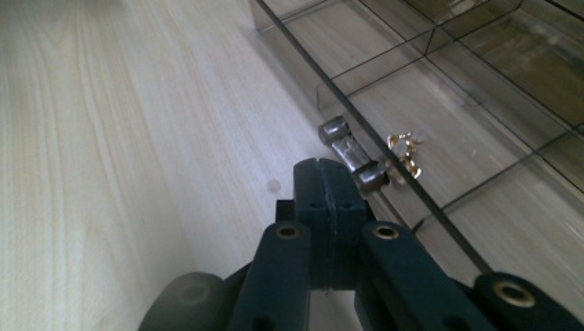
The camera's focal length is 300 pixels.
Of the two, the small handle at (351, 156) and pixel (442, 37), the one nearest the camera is the small handle at (351, 156).
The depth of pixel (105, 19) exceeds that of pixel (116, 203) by 7 cm.
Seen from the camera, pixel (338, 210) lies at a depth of 7 cm.
